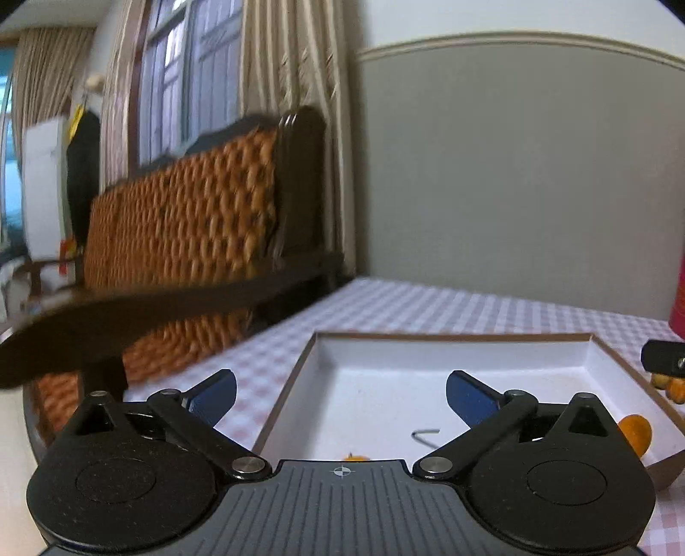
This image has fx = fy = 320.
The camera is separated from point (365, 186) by 0.71 m.
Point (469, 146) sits 0.56 m from the camera.
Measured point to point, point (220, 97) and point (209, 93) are 0.08 m apart.
